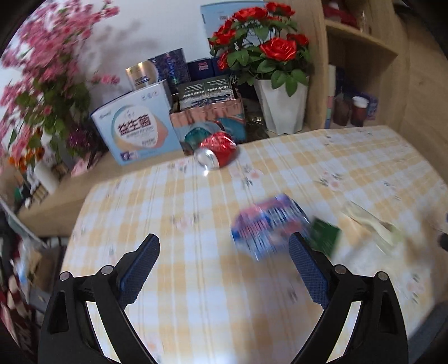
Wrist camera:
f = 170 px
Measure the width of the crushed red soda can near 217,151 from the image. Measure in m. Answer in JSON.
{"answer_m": 0.099}
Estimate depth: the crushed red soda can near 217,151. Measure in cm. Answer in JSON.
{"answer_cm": 37.5}
